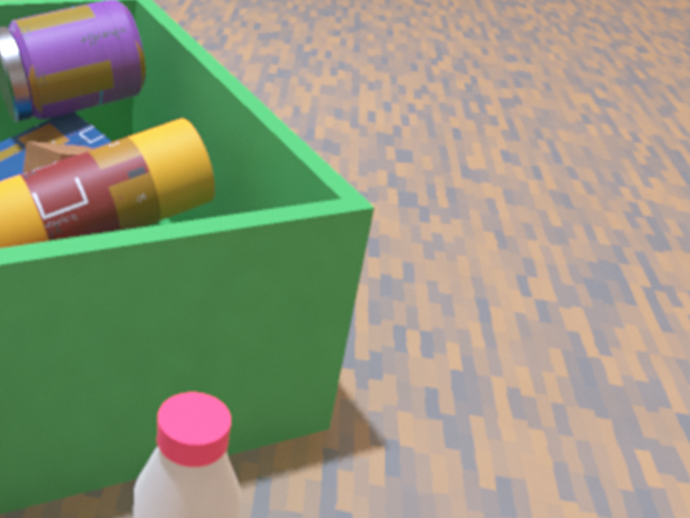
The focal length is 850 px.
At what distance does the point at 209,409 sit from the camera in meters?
0.351

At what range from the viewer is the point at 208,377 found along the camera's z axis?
485 millimetres

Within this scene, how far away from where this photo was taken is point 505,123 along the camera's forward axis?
1.061 m

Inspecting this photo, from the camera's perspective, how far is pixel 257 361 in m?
0.498

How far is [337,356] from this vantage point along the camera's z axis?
53.1 centimetres

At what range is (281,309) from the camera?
0.485 m

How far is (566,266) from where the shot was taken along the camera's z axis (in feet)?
2.613

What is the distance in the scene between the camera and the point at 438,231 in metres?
0.814

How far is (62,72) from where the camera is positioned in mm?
603
